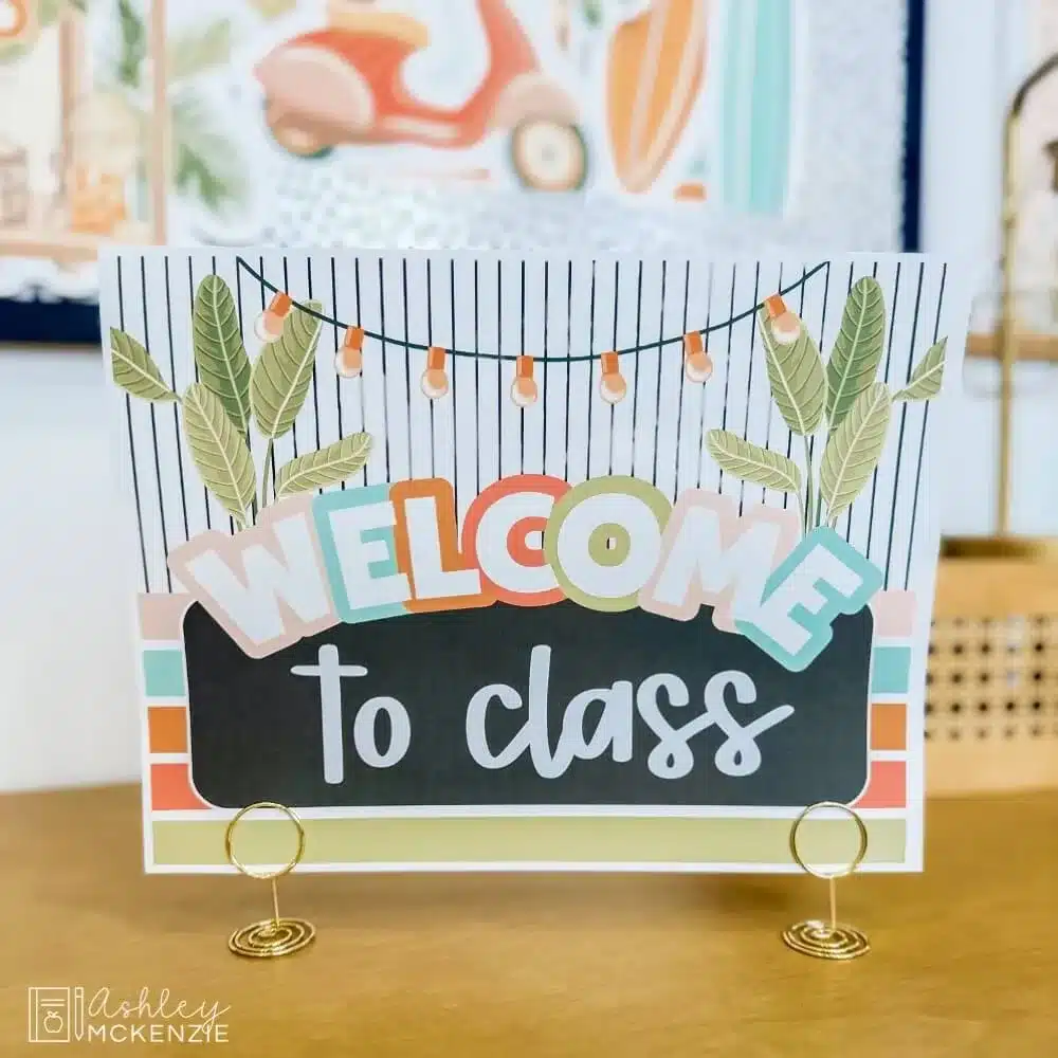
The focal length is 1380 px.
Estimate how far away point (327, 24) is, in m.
0.577
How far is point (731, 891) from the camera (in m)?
0.495
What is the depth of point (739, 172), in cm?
61.6
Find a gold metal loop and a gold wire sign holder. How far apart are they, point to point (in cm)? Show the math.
Gold metal loop: at (855, 858), depth ≈ 46.4 cm
Gold wire sign holder: at (275, 926), depth ≈ 46.1 cm
Offset across the image ≈ 19.6 cm
Depth offset = 46.4 - 46.1 = 0.3 cm
Total distance = √(offset across the image² + depth offset²) = √(19.6² + 0.3²) = 19.6 cm
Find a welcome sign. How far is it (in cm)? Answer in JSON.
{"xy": [528, 555], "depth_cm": 46.1}
